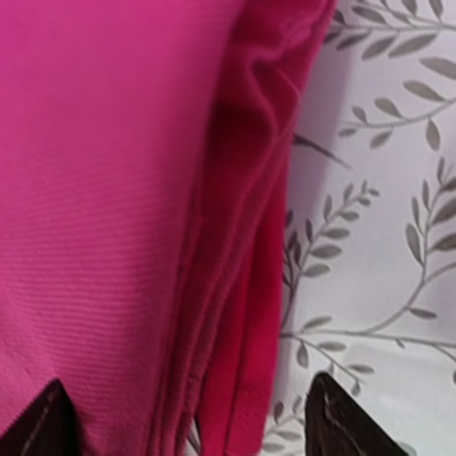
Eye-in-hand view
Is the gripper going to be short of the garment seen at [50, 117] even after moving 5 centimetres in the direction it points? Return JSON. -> {"value": false}
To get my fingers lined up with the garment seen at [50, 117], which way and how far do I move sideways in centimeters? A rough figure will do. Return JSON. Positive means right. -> {"right_cm": -3}
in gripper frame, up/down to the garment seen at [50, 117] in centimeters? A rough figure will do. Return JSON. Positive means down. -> {"down_cm": -6}
